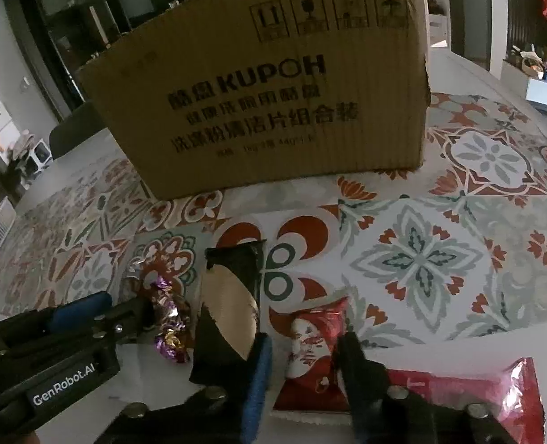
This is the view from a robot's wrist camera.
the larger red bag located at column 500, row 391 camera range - 6cm
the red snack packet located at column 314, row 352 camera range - 10cm
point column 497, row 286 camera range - 11cm
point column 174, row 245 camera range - 20cm
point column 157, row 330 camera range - 15cm
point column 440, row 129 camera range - 21cm
